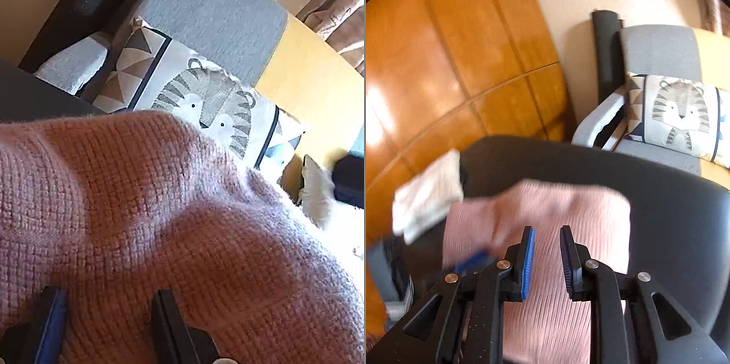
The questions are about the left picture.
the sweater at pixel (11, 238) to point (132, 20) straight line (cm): 83
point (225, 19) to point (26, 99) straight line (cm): 72
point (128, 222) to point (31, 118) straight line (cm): 19
